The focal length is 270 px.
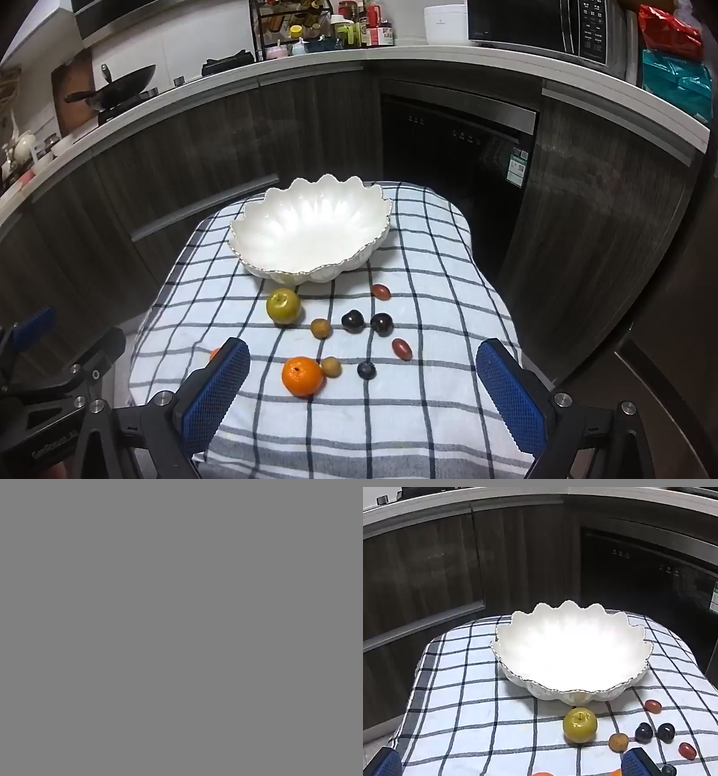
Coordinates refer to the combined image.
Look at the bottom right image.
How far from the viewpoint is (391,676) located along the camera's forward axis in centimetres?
80.1

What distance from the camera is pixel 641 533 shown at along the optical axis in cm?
73.8

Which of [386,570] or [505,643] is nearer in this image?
[505,643]

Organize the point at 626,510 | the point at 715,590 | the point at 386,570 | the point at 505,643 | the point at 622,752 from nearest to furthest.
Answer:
1. the point at 622,752
2. the point at 505,643
3. the point at 715,590
4. the point at 386,570
5. the point at 626,510

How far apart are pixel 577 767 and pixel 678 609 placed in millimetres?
601

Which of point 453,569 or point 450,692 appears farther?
point 453,569

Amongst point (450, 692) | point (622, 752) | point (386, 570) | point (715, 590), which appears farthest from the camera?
point (386, 570)

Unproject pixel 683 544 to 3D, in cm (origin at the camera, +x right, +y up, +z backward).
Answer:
(39.1, 24.8, -63.1)

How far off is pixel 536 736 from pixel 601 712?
11.1cm

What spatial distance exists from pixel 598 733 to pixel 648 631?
1.081 feet

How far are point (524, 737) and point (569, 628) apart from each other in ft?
0.918

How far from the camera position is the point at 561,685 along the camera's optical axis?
1.460ft

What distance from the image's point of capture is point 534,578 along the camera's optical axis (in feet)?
3.256

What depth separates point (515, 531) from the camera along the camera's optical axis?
2.847 feet

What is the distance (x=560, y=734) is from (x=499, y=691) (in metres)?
0.134

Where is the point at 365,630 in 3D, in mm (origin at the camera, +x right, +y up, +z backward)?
(-535, 21, -697)

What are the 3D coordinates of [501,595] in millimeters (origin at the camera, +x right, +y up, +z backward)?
(-136, 130, -944)

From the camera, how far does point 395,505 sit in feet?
1.943

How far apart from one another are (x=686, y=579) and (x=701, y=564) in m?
0.073

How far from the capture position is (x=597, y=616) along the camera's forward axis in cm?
56.4

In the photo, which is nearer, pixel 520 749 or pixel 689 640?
pixel 520 749

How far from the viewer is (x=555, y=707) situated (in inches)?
15.99

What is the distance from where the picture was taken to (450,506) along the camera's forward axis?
70.7cm
